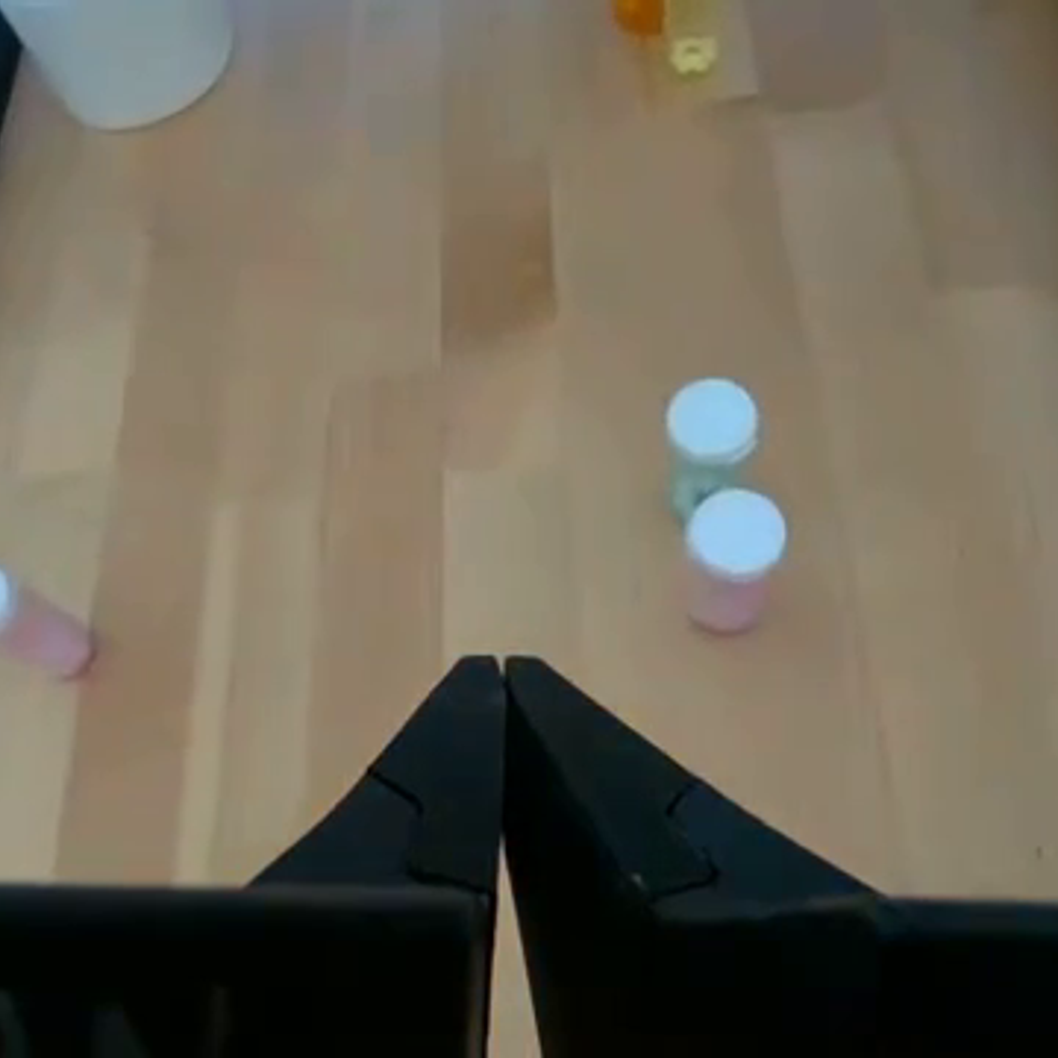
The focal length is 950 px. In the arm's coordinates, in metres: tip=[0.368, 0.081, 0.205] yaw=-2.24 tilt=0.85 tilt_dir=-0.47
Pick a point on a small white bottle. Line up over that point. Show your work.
Small white bottle: pixel (709, 409)
Going straight down, the gripper lands at: (598, 910)
Gap right in the picture ≈ 0.048 m
Gap up in the picture ≈ 0.132 m
Picture right, in the arm's axes = (cos(yaw), sin(yaw)) = (cos(-2.24), sin(-2.24)) = (-0.620, -0.784)
Picture up, in the arm's axes = (-sin(yaw), cos(yaw)) = (0.784, -0.620)
Move = gap right * picture right + gap up * picture up = 0.048 * (-0.620, -0.784) + 0.132 * (0.784, -0.620) = (0.074, -0.119) m
Goal = tip + move = (0.368, 0.081) + (0.074, -0.119) = (0.442, -0.038) m
Distance to move = sqrt(0.074^2 + (-0.119)^2) = 0.140 m
Lined up already (within 0.02 m)? 0.140 >= 0.02, so no
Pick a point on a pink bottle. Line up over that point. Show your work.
Pink bottle: pixel (736, 527)
Going straight down, the gripper lands at: (598, 910)
Gap right in the picture ≈ 0.050 m
Gap up in the picture ≈ 0.093 m
Picture right, in the arm's axes = (cos(yaw), sin(yaw)) = (cos(-2.24), sin(-2.24)) = (-0.620, -0.784)
Picture up, in the arm's axes = (-sin(yaw), cos(yaw)) = (0.784, -0.620)
Move = gap right * picture right + gap up * picture up = 0.050 * (-0.620, -0.784) + 0.093 * (0.784, -0.620) = (0.042, -0.097) m
Goal = tip + move = (0.368, 0.081) + (0.042, -0.097) = (0.410, -0.016) m
Distance to move = sqrt(0.042^2 + (-0.097)^2) = 0.106 m
Lined up already (within 0.02 m)? 0.106 >= 0.02, so no
